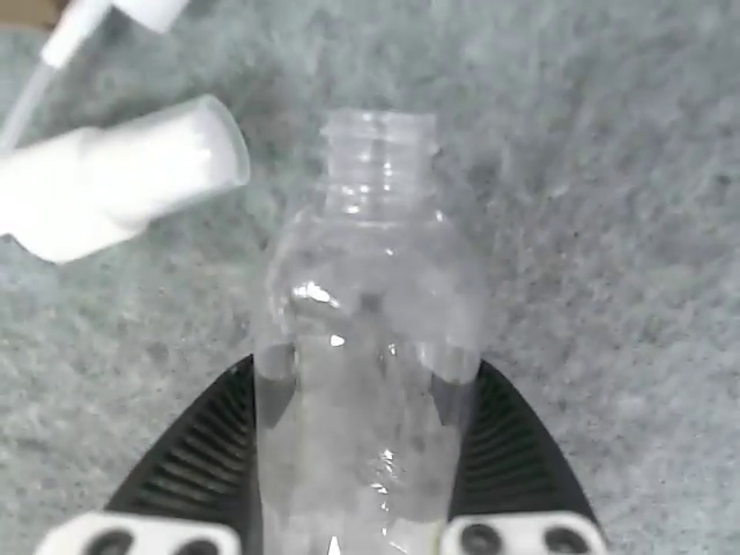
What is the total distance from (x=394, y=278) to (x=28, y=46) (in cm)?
8.7

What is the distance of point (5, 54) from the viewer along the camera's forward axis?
4.09 inches

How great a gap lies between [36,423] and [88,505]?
27 millimetres

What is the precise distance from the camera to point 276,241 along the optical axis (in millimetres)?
113

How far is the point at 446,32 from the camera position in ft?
0.343

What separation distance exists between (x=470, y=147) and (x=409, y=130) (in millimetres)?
14

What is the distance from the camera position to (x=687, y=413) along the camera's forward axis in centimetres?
13.7

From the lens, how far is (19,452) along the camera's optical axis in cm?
13.3

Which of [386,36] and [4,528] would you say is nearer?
[386,36]

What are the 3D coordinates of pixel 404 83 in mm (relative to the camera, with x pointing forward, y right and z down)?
(107, 5, -40)

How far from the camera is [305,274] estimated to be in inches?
4.25

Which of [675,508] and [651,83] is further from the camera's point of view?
[675,508]

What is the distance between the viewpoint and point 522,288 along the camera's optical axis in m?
0.123

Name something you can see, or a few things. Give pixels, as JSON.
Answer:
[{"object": "clear bottle", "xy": [370, 279]}]

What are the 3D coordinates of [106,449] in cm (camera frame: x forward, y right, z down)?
(13.4, -7.0, 4.4)

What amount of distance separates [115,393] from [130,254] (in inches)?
1.44

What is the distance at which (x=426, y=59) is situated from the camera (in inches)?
4.17
